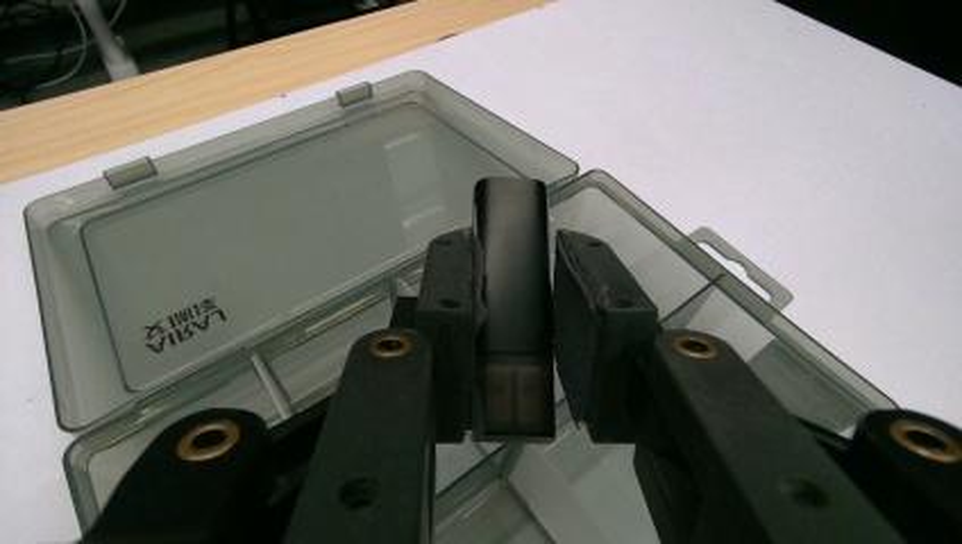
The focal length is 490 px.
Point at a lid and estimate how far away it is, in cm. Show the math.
Location: (196, 248)
Edges: (43, 322), (477, 106)
Size in pixels = √((477 − 43)² + (322 − 106)²) = 485 px
True size ≈ 20.3 cm
Distance from the camera = focal length × true size ÷ size in pixels = 490 × 20.3 ÷ 485 = 20.5 cm
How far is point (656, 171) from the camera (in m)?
0.264
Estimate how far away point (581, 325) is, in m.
0.083
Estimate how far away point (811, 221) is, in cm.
25.1
